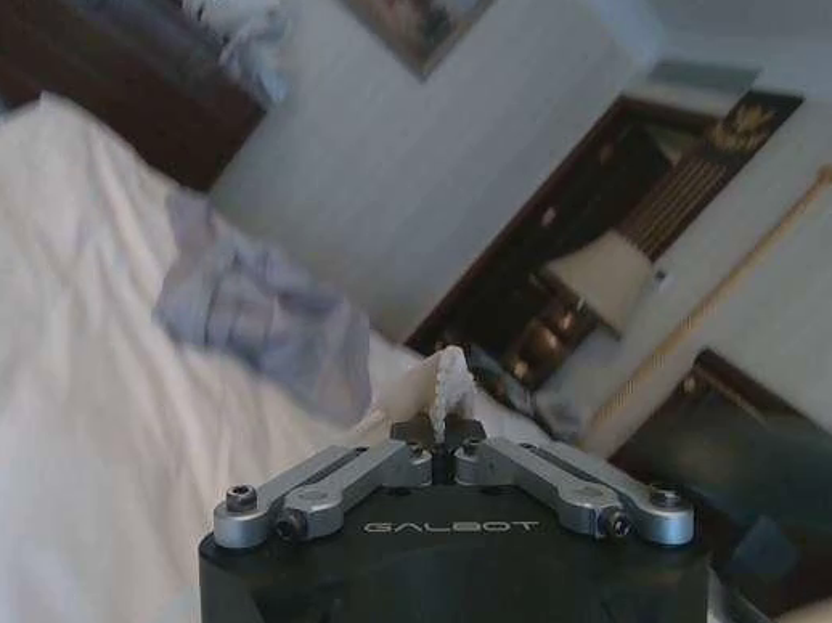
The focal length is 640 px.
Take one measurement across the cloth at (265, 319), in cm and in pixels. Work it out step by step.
Actual size ≈ 42.9 cm
Edge pixels: (179, 260), (370, 393)
Size in pixels = sqrt((370 - 179)^2 + (393 - 260)^2) = 233 px
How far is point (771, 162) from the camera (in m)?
2.613
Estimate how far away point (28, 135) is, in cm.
107.9
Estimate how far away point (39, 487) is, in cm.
49.3
